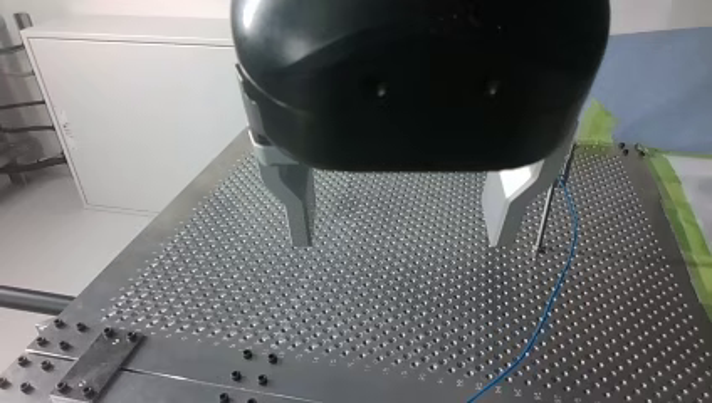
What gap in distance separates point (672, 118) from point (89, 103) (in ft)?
5.87

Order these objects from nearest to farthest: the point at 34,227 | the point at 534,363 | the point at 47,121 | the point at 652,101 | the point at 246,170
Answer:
the point at 534,363, the point at 246,170, the point at 652,101, the point at 34,227, the point at 47,121

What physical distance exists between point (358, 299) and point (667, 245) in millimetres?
462

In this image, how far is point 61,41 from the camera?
1.70 metres

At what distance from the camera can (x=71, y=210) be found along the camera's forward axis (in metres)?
2.09

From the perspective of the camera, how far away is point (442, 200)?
2.816 ft

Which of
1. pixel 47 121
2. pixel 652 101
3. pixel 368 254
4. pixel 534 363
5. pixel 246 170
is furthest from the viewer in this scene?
pixel 47 121

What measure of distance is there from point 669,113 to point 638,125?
77 mm

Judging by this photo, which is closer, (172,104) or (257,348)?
(257,348)

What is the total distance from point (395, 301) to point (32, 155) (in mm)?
2187

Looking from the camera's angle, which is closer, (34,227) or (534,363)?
(534,363)

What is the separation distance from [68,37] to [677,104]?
178.7cm

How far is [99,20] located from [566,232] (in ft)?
5.74

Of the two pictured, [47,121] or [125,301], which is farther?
[47,121]

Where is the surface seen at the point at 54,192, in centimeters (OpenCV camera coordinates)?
(-132.6, -10.9, 221.2)

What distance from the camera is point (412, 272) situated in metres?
0.70

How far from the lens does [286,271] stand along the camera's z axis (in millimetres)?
706

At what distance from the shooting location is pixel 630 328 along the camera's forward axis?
2.006 ft

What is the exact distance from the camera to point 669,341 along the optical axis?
1.943 ft

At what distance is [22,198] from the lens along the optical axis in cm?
217.4

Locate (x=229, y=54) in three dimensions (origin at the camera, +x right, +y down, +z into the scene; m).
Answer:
(-0.409, -0.503, 1.579)

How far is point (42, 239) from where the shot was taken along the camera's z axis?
76.23 inches

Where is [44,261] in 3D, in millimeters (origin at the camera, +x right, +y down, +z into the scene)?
(-1133, 156, 1829)
